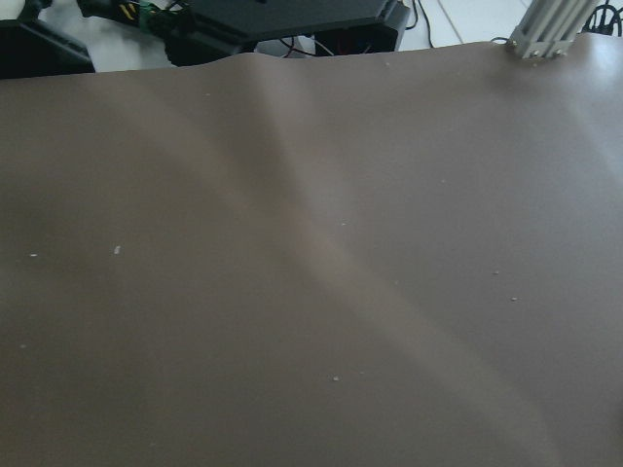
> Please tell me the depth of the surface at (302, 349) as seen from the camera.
I'd estimate 14.5 inches.
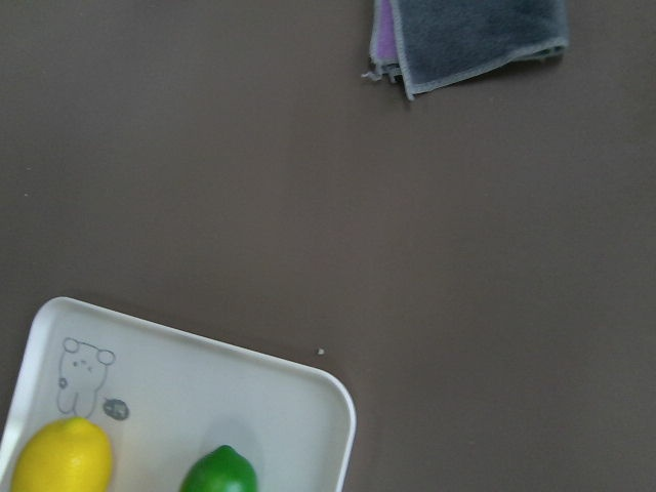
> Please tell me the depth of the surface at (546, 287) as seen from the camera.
I'd estimate 11.7 inches.
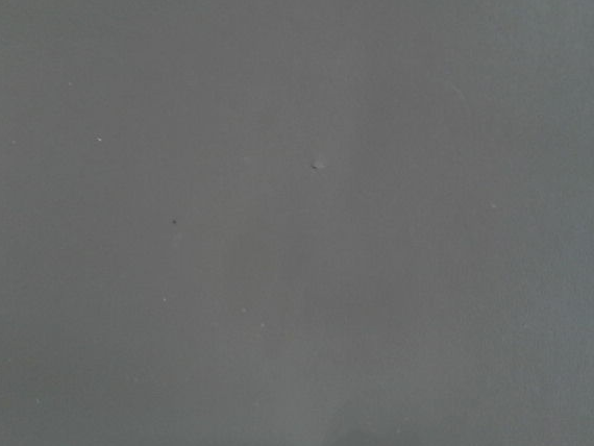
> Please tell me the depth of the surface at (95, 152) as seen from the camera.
I'd estimate 10.0 inches.
